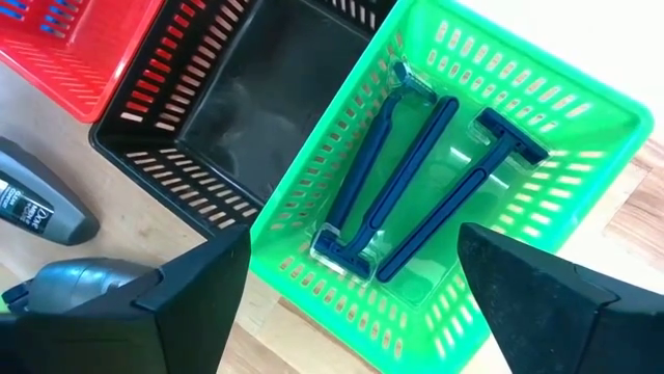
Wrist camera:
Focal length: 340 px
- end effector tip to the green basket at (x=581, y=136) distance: 12.7 cm
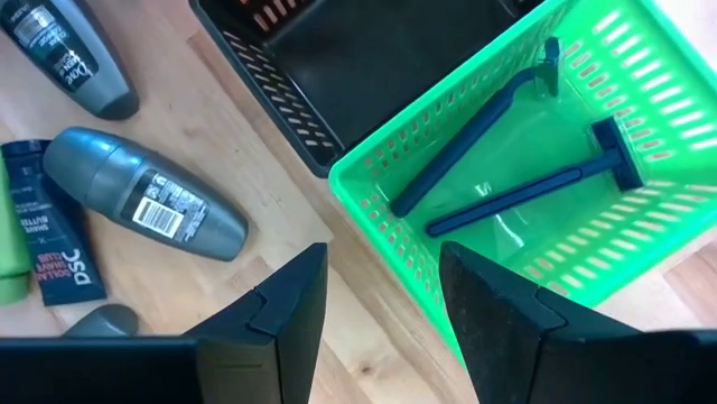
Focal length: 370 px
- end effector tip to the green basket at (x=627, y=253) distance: 11.9 cm
